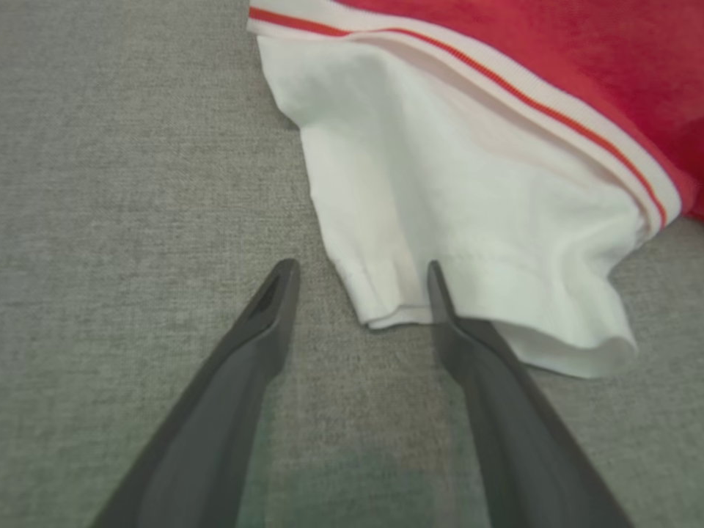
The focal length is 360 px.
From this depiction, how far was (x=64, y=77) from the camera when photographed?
0.416ft

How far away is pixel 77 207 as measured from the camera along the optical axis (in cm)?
10.2

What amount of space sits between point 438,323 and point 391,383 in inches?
0.76

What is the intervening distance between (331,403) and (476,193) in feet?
0.21

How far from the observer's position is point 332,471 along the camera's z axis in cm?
8.1

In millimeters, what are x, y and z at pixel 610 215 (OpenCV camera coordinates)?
(75, -14, 101)

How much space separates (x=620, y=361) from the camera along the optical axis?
9.4 cm

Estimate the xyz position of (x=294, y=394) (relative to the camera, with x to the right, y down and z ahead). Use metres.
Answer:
(-0.014, 0.031, 0.087)

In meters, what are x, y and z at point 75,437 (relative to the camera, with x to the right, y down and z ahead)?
(-0.062, 0.039, 0.079)

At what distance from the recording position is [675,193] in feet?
0.35

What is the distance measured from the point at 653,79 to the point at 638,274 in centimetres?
6.2

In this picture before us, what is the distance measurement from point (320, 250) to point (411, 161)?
0.120ft

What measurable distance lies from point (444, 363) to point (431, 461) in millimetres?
23

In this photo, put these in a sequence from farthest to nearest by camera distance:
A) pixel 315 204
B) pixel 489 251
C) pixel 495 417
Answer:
pixel 315 204 → pixel 489 251 → pixel 495 417

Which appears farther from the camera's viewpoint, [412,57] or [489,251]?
[412,57]

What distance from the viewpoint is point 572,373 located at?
0.309ft

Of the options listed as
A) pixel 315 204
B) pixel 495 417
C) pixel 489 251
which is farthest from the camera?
pixel 315 204

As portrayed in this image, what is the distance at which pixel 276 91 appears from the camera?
119 millimetres

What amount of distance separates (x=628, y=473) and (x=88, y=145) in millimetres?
181

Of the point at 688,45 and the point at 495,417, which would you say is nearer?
the point at 495,417

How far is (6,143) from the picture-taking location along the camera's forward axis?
0.363 feet

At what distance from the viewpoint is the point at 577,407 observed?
92 millimetres
